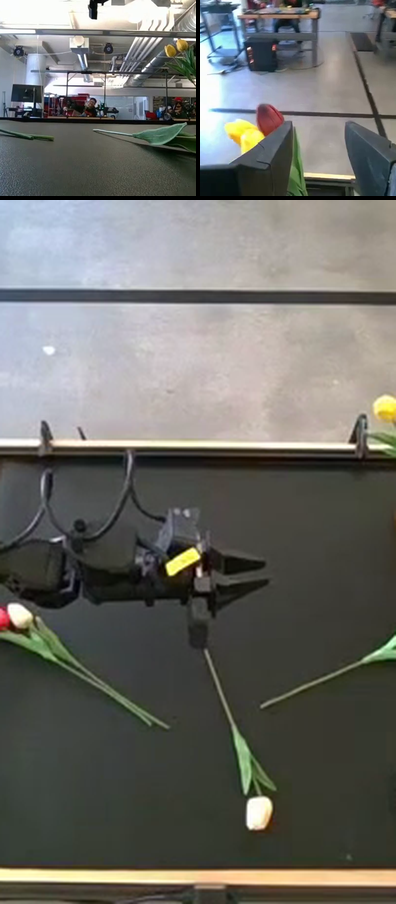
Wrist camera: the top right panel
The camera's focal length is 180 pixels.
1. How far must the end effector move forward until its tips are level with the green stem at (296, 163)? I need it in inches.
4.1 in
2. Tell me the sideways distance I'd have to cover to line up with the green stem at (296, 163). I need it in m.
Left: 0.026 m
